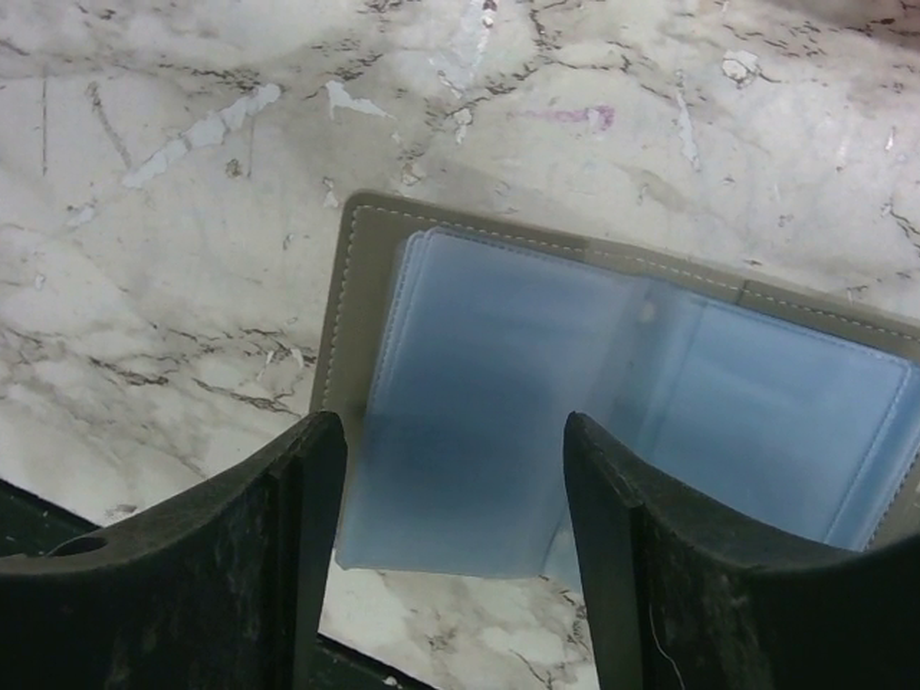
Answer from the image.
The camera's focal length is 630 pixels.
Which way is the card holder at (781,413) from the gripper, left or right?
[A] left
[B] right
[B]
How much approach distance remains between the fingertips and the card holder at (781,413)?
0.8 centimeters
